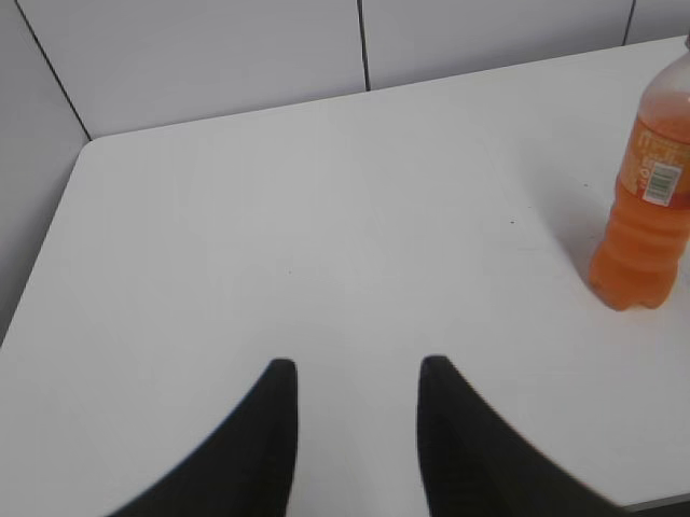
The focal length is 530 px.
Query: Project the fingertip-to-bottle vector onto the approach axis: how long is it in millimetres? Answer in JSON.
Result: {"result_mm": 258}
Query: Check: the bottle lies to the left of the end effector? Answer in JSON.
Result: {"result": false}
